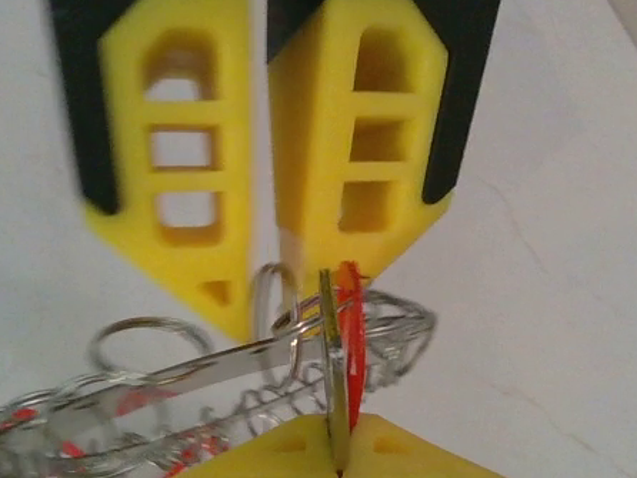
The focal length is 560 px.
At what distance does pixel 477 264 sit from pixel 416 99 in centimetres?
30.8

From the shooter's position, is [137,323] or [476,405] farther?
[476,405]

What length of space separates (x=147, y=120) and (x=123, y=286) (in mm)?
223

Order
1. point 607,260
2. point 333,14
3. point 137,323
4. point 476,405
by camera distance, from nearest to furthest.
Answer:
1. point 333,14
2. point 137,323
3. point 476,405
4. point 607,260

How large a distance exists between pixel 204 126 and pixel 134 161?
0.038ft

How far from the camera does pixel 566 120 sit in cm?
50.6

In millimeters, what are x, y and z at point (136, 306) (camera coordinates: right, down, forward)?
(-92, 34, 285)

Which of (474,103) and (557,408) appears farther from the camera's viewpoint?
(557,408)

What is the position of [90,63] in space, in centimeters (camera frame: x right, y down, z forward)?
(-3.1, -2.4, 7.6)

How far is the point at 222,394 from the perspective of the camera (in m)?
0.278

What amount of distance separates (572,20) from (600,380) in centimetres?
41.6

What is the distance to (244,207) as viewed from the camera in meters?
0.093

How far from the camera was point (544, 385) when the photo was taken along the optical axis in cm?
35.3

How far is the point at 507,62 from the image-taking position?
1.701 ft

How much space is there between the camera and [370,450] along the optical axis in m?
0.078

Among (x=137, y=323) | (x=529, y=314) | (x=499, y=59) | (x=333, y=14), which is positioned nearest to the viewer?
(x=333, y=14)

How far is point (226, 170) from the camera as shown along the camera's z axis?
3.47 inches

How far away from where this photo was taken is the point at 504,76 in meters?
0.505

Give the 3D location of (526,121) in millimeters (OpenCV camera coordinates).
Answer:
(181, -102, 482)

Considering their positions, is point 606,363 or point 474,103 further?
point 606,363

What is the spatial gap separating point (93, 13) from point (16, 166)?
0.258 meters

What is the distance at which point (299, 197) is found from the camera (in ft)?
0.334

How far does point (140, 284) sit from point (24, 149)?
3.86 inches
